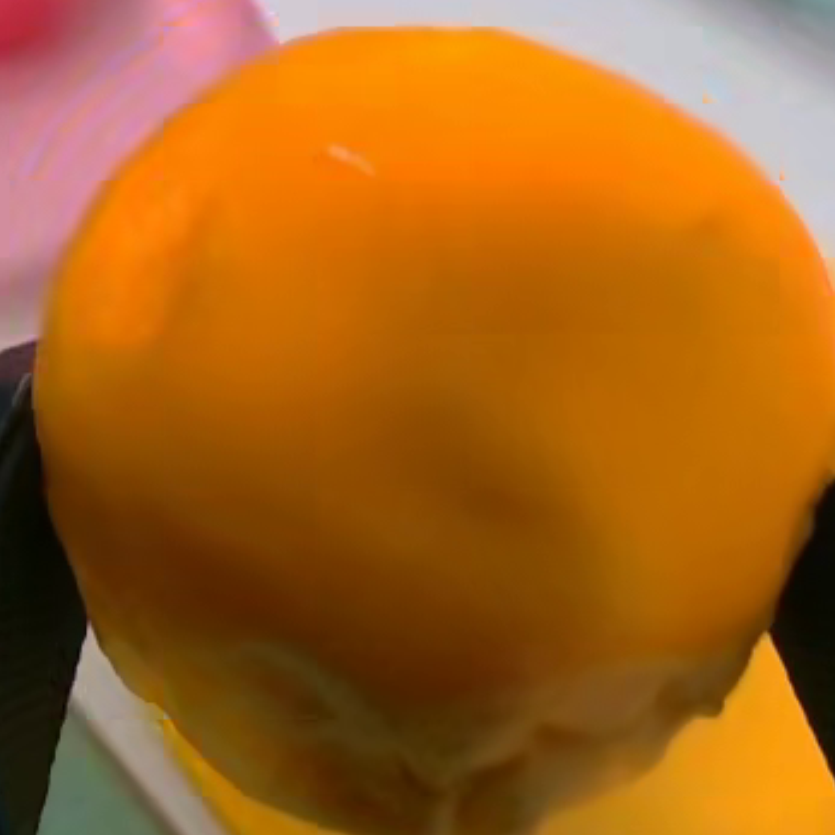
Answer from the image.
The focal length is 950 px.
The orange fruit @ (441, 427) measures 5.6 cm across.
